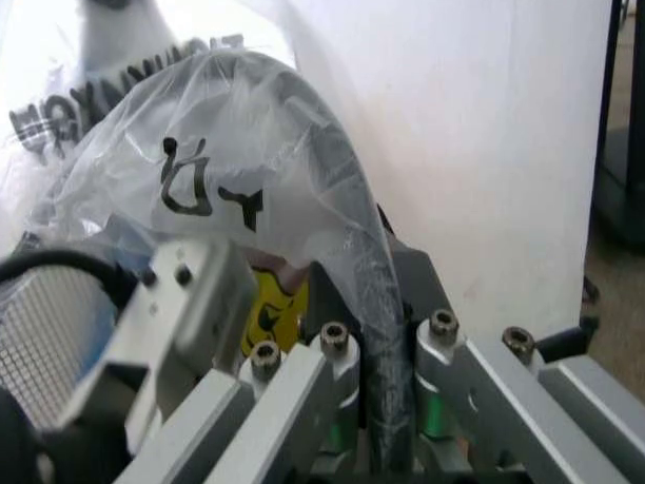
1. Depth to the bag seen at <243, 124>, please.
About 121 millimetres
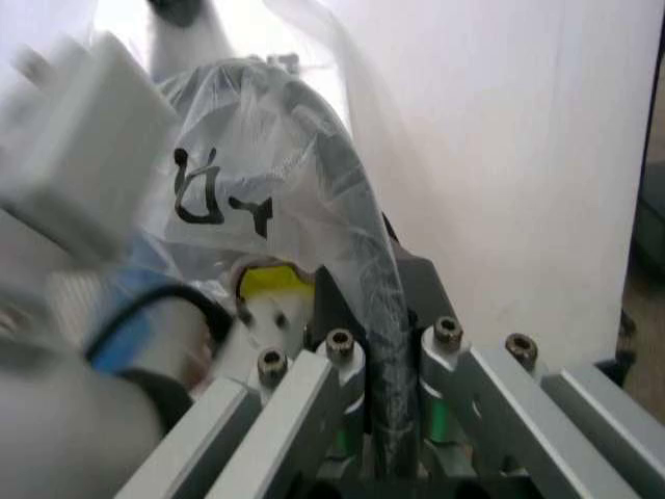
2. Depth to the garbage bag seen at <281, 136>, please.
About 116 millimetres
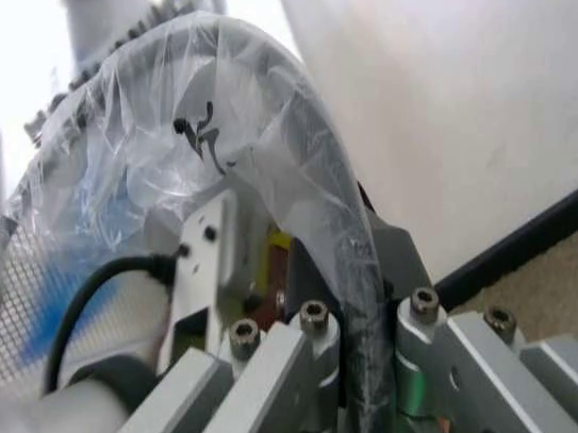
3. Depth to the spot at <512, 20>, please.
About 384 millimetres
